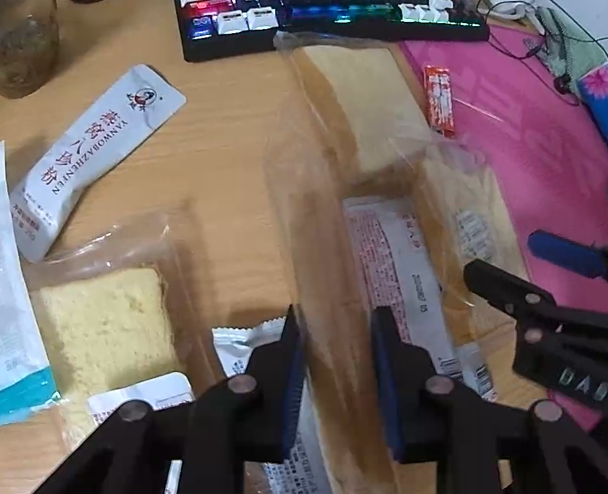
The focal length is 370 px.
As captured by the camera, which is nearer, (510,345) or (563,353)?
(563,353)

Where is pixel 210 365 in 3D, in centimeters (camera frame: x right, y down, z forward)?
(-5.0, 6.2, 18.0)

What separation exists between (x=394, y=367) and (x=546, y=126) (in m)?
0.344

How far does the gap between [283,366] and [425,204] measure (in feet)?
0.449

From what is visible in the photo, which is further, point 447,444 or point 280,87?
point 280,87

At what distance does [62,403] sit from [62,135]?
15.8 centimetres

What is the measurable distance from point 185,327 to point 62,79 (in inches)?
8.11

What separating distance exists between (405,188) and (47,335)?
214mm

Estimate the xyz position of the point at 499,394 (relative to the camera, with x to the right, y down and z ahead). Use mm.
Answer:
(129, 103, 206)

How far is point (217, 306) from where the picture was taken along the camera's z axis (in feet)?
0.625

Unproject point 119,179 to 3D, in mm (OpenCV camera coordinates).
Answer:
(-113, -38, 198)

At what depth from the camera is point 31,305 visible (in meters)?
0.147

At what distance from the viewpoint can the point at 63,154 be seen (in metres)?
0.179

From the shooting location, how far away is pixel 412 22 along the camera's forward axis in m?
0.269

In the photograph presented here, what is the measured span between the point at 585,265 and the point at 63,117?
35.1 centimetres

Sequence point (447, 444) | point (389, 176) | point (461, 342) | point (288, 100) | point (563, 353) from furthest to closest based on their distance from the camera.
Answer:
point (288, 100), point (389, 176), point (461, 342), point (563, 353), point (447, 444)

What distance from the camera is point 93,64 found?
8.54 inches

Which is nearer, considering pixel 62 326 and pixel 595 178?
pixel 62 326

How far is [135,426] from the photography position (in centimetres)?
6.5

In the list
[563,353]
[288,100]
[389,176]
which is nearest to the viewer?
[563,353]

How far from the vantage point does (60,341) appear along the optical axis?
5.79 inches

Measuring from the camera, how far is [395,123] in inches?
8.61

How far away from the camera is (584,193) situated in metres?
0.282
